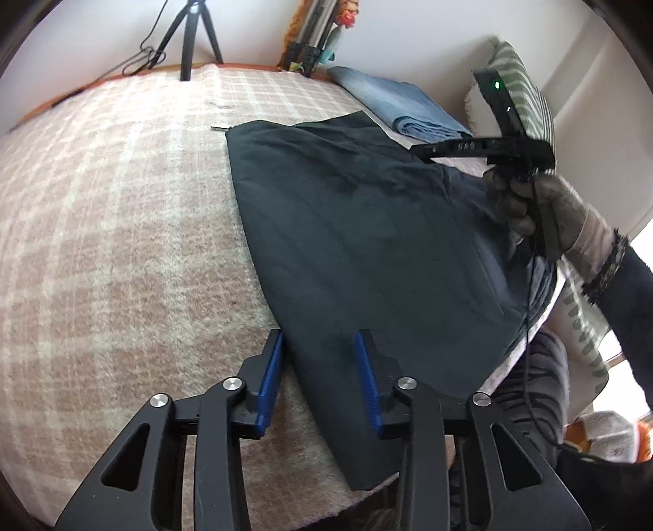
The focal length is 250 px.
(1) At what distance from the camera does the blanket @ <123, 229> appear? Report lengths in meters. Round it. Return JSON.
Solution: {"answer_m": 0.12}
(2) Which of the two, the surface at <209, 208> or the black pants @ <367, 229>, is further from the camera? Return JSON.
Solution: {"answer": "black pants @ <367, 229>"}
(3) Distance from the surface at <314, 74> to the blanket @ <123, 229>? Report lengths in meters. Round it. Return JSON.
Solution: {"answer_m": 0.49}
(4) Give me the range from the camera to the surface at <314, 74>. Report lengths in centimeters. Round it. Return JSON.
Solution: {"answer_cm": 41}
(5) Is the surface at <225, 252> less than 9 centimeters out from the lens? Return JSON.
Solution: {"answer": false}
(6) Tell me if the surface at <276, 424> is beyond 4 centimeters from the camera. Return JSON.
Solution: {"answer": true}
